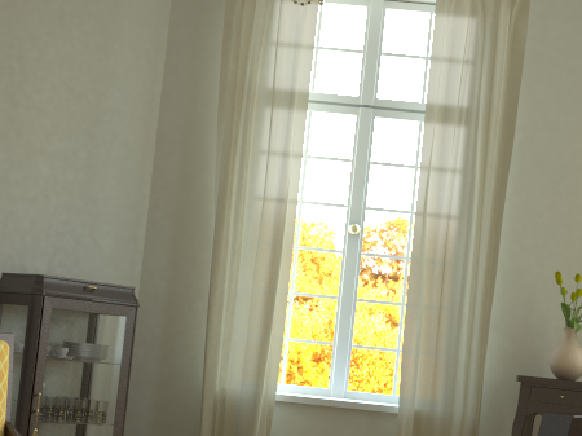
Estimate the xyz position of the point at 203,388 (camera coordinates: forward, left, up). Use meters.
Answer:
(6.58, 0.50, -0.99)

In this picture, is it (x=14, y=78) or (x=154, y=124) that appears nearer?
(x=14, y=78)

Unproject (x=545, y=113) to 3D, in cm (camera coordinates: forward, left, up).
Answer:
(693, -153, 63)

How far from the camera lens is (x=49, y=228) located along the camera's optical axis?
21.4 ft

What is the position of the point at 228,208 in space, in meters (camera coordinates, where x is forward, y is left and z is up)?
(6.76, 0.37, 0.05)

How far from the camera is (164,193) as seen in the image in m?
6.97

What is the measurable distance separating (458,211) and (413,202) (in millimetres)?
549

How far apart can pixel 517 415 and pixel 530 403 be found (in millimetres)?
102

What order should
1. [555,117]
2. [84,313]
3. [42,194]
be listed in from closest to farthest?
[84,313] → [42,194] → [555,117]

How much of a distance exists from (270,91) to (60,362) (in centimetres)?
206

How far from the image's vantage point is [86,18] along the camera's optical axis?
6700 millimetres

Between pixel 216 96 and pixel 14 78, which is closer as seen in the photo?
pixel 14 78

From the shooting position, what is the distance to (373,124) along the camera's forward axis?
7.27 meters

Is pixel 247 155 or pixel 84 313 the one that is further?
pixel 247 155

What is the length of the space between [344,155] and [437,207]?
82cm

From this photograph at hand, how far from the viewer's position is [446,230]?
6.71 metres

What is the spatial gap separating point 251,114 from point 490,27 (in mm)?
1502

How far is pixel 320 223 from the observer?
23.7 ft

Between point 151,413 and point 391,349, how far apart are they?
1525 mm

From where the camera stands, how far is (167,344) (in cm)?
686

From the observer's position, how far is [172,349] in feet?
22.5

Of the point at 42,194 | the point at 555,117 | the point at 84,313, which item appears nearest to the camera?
the point at 84,313

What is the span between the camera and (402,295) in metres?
7.14
